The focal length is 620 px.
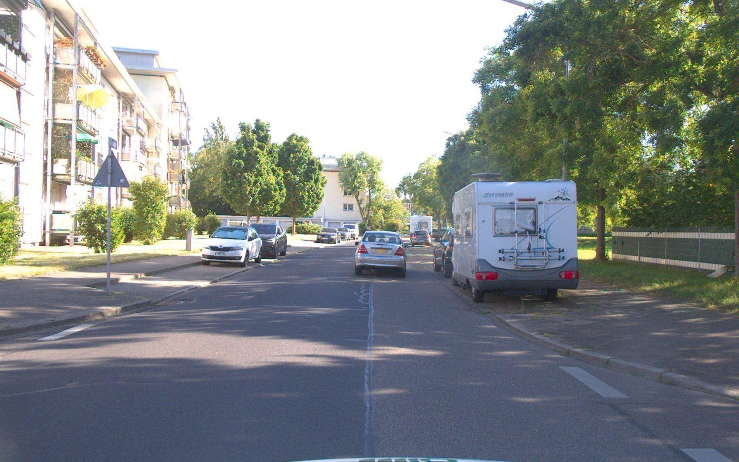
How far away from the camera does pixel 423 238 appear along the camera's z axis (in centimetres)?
5689

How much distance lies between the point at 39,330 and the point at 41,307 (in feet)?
4.95

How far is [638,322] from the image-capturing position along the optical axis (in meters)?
10.2

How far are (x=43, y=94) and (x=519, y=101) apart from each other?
23.8 m

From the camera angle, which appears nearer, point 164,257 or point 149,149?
point 164,257

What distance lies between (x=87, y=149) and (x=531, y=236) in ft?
104

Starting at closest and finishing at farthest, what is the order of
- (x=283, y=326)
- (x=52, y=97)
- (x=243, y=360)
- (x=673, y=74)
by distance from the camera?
(x=243, y=360), (x=283, y=326), (x=673, y=74), (x=52, y=97)

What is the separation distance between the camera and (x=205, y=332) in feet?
29.1

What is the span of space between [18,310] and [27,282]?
401 centimetres

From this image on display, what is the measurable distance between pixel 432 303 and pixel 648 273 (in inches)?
352

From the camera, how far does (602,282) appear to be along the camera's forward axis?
17.0 metres

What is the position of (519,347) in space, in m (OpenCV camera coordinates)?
(2.01, 1.60, 8.68)

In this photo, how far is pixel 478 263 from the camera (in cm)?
1336

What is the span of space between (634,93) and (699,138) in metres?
3.79

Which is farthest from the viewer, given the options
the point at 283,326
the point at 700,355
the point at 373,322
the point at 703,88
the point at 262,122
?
the point at 262,122

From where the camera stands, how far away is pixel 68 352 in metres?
7.56

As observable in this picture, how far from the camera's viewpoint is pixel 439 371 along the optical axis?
6758 millimetres

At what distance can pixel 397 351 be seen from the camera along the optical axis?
778 cm

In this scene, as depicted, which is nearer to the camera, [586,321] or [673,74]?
[586,321]

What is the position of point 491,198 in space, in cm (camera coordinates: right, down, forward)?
(252, -60, 1345)

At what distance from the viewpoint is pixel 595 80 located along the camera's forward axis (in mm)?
16308

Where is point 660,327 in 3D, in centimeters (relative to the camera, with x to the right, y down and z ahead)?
(453, 151, 987)

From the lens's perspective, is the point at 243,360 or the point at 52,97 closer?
the point at 243,360
